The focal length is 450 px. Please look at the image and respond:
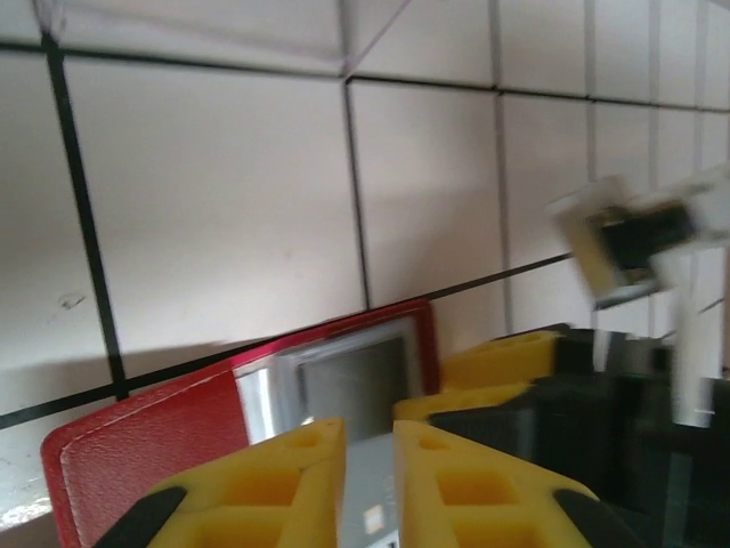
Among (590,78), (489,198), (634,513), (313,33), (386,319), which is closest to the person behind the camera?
(634,513)

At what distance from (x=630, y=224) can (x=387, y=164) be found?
0.101 meters

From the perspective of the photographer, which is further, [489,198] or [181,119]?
[489,198]

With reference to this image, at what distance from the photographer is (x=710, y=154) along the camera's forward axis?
1.453 feet

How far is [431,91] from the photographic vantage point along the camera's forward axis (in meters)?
0.212

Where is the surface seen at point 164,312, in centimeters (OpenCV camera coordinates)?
(-6.5, 1.2, 14.8)

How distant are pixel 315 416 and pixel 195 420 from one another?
0.046m

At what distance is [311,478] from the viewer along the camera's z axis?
0.219 ft

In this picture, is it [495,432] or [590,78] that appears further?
[590,78]

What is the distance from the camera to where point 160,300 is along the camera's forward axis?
147 millimetres

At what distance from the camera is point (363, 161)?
0.192 metres

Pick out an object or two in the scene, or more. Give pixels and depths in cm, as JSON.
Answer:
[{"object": "holder", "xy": [148, 440], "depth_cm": 13.8}, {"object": "sleeve", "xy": [354, 383], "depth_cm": 18.4}]

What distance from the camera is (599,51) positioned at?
0.301m

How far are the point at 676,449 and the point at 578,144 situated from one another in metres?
0.223

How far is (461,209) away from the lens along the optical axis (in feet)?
0.757

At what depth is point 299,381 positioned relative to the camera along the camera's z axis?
169mm

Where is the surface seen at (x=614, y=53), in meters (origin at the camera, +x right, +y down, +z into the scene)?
(0.176, -0.156, 0.312)

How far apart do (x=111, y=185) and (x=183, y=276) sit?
0.116ft
